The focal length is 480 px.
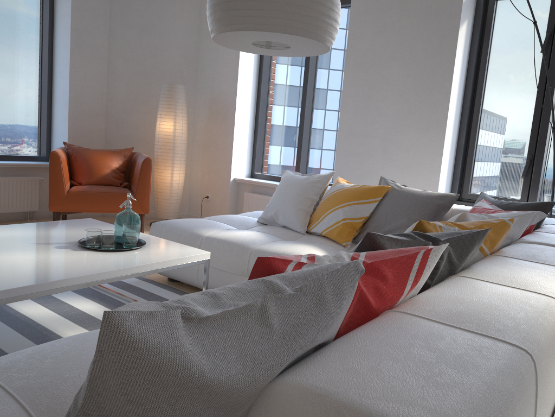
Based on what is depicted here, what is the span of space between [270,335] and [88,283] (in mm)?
1471

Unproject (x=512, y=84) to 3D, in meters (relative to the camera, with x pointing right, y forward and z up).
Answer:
(1.96, 4.01, 1.03)

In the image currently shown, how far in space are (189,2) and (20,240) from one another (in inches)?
156

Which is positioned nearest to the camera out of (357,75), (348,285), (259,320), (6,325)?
(259,320)

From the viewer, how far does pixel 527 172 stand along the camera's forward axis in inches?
155

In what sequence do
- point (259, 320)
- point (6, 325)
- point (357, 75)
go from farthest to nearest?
point (357, 75), point (6, 325), point (259, 320)

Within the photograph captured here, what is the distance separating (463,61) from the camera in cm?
399

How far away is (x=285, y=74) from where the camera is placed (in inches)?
212

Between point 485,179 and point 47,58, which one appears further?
point 47,58

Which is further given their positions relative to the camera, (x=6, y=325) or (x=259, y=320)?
(x=6, y=325)

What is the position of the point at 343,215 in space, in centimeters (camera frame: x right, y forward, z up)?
(42, 307, -5)

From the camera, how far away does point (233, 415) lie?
0.63 metres

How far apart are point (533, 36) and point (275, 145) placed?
273 centimetres

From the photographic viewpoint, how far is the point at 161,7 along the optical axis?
5.41 meters

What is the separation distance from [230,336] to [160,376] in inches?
4.8

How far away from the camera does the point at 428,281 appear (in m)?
1.29

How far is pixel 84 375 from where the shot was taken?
1.17 m

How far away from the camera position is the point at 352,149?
4414 mm

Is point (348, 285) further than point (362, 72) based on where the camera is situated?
No

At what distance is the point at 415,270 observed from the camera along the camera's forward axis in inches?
42.3

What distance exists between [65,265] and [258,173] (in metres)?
3.68

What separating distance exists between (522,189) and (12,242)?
370 cm

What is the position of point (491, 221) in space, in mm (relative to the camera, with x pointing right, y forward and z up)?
(761, 1705, -47)
